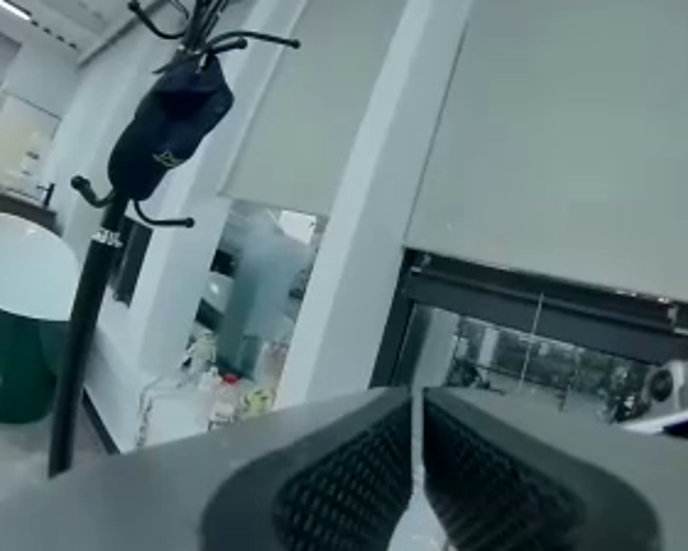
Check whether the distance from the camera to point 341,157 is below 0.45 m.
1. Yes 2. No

2

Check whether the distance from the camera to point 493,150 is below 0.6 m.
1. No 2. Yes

1

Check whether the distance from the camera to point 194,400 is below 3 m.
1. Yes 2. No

1

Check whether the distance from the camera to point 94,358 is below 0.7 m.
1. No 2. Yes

1

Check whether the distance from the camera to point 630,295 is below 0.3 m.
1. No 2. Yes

1

